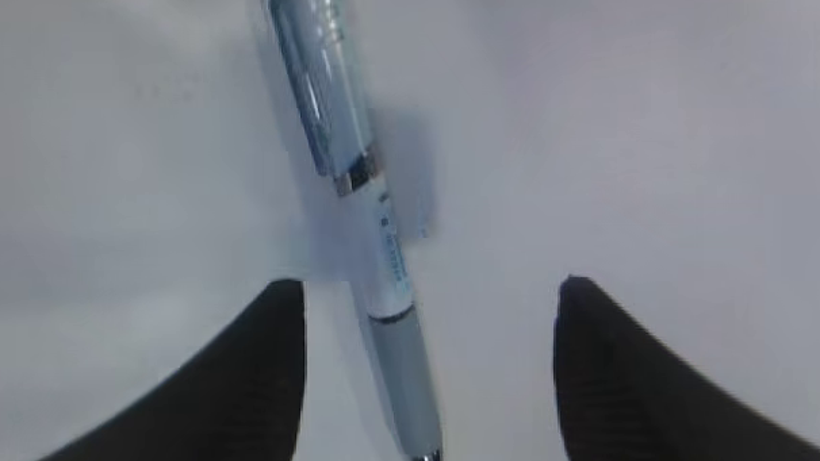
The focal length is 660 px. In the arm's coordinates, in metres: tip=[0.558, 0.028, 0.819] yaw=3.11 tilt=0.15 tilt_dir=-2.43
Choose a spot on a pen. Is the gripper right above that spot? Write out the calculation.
Pen: pixel (348, 138)
Where the gripper would land: (411, 240)
Gap right in the image ≈ -0.014 m
Gap up in the image ≈ 0.028 m
Image right, in the arm's axes = (cos(yaw), sin(yaw)) = (cos(3.11), sin(3.11)) = (-1.000, 0.032)
Image up, in the arm's axes = (-sin(yaw), cos(yaw)) = (-0.032, -1.000)
Move = gap right × image right + gap up × image up = -0.014 × (-1.000, 0.032) + 0.028 × (-0.032, -1.000) = (0.013, -0.028) m
Goal = tip + move = (0.558, 0.028) + (0.013, -0.028) = (0.571, 0.000) m
Length of the move = √(0.013² + (-0.028)²) = 0.031 m
Lined up (within 0.02 m)? 0.031 ≥ 0.02, so no
